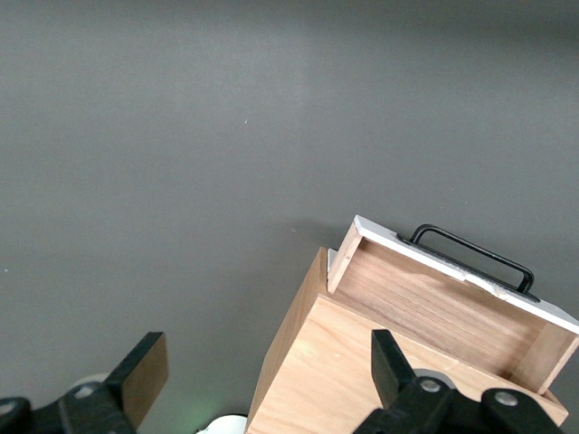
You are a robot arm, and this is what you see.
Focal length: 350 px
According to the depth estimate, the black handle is 454 mm from the camera.
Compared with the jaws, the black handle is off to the right.
